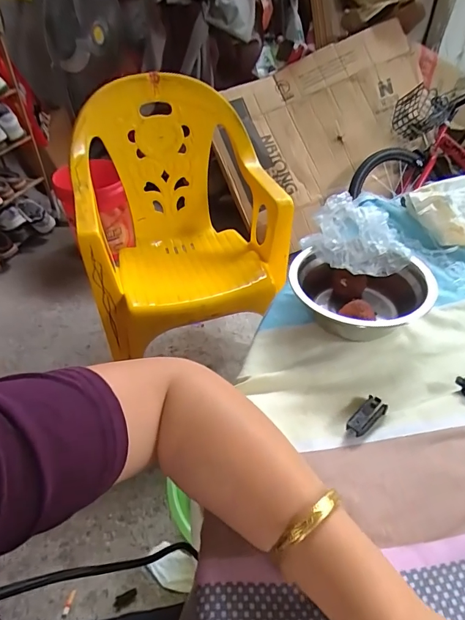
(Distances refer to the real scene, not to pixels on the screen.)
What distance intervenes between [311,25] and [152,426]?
9.134 ft

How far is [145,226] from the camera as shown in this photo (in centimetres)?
137.3

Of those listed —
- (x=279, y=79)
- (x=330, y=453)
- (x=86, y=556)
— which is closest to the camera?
(x=330, y=453)

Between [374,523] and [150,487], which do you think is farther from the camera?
[150,487]

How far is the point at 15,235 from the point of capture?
2.131 m

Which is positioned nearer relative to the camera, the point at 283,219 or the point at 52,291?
the point at 283,219

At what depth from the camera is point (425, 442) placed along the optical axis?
306 mm

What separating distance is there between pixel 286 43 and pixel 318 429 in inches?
97.09

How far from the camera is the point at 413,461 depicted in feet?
0.970

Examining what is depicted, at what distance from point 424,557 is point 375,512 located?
36 millimetres

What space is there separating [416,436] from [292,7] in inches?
102.25

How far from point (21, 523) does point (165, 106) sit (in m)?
1.471

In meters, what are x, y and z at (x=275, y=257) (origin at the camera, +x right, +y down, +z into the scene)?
(0.126, -0.155, 1.180)

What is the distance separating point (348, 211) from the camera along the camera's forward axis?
420 mm

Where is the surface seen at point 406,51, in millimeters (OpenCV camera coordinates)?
(887, -1320, 2022)

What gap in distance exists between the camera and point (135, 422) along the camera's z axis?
266 mm

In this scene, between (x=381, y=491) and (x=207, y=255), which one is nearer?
(x=381, y=491)

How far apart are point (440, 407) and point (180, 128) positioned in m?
1.199

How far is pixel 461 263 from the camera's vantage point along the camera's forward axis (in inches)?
18.66

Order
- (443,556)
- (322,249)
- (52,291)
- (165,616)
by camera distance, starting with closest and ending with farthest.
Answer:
(443,556) < (322,249) < (165,616) < (52,291)

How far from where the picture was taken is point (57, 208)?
2324 millimetres

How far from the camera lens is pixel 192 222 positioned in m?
1.394

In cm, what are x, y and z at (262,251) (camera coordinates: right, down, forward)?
(9.2, -17.7, 120.1)
